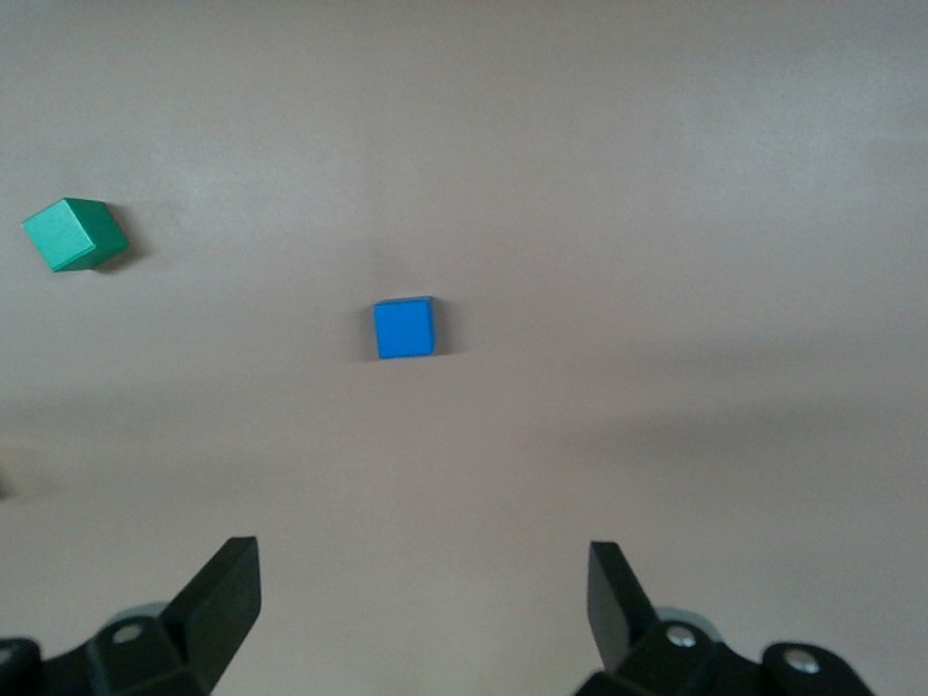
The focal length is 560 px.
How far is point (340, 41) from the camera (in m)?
0.503
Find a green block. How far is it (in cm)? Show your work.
Pixel: (76, 232)
Edge pixels: (42, 253), (110, 214)
Apparent size = sqrt((110 - 42)**2 + (253 - 214)**2) = 78 px
Actual size ~ 6.6 cm
Depth = focal length * actual size / apparent size = 560 * 6.6 / 78 = 47.4 cm
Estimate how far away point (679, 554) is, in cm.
59.2
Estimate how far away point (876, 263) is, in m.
0.532
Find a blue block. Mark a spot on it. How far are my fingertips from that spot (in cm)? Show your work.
Where the fingertips would meet: pixel (430, 554), depth ~ 16.4 cm
Blue block: pixel (403, 325), depth ~ 49.8 cm
Forward = object depth - fingertip depth = 49.8 - 16.4 = 33.4 cm
Right of the fingertips ~ -4.6 cm
Down from the fingertips ~ -8.2 cm
Straight-line distance = sqrt(forward**2 + right**2 + down**2) = sqrt(33.4**2 + (-4.6)**2 + (-8.2)**2) = 34.7 cm
